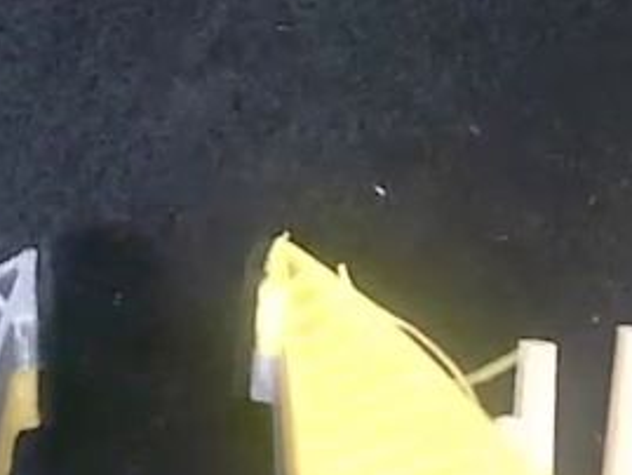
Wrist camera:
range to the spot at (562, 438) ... 0.147 m.
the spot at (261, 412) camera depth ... 0.140 m.
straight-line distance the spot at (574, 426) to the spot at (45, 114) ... 0.080 m.
